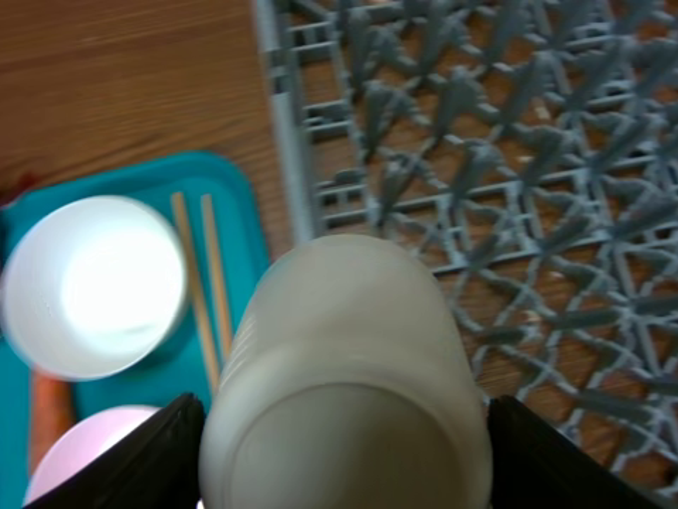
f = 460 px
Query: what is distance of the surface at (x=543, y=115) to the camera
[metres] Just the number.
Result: 0.353
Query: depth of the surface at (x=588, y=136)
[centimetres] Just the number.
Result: 34.7
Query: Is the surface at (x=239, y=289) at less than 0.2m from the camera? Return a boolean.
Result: false
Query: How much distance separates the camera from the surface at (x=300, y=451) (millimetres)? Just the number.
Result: 85
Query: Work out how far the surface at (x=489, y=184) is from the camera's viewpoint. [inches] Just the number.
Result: 13.4
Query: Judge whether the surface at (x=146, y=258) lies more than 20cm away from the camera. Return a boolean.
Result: true
